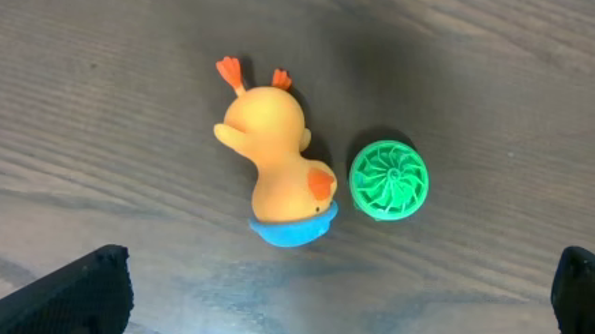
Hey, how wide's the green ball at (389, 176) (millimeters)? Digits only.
51
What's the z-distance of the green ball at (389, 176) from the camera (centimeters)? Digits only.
28.2
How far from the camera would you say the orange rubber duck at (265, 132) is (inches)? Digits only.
10.6
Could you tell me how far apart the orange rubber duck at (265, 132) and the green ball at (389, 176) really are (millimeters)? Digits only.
83
